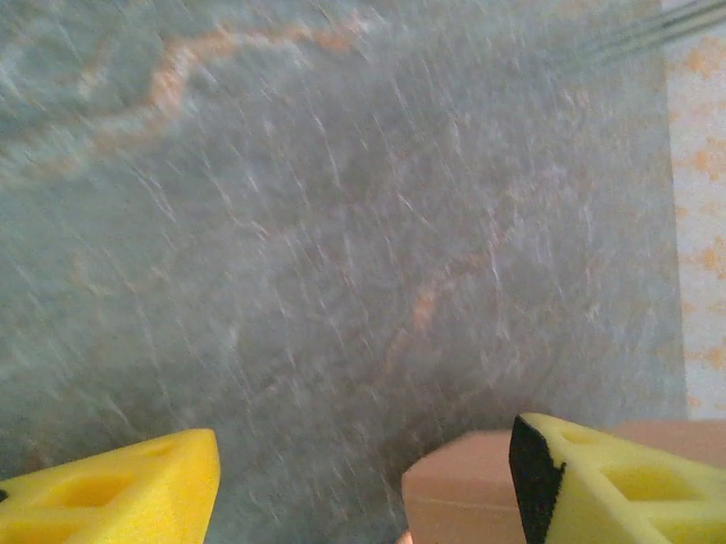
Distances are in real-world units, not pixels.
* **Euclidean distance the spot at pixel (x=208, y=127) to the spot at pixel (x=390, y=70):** 0.083 m
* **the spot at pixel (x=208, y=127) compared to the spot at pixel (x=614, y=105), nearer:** the spot at pixel (x=208, y=127)
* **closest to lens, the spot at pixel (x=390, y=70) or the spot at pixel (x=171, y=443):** the spot at pixel (x=171, y=443)
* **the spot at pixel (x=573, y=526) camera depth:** 0.067 m
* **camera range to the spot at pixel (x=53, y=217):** 0.087 m
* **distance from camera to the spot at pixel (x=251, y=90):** 0.121 m
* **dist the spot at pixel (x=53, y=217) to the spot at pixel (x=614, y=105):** 0.432 m
